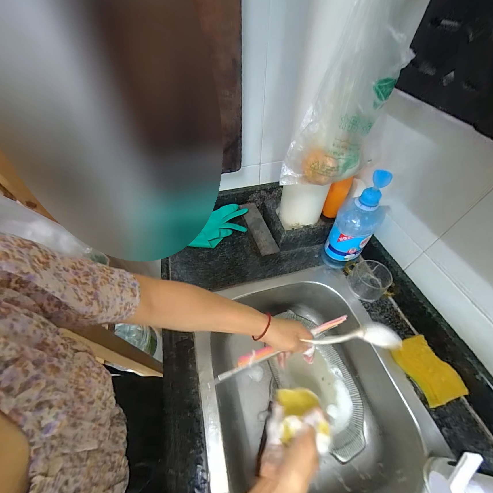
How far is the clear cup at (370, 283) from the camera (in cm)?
51.5
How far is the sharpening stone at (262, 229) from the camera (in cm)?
62.9
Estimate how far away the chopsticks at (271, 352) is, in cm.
41.4
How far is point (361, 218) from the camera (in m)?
0.447
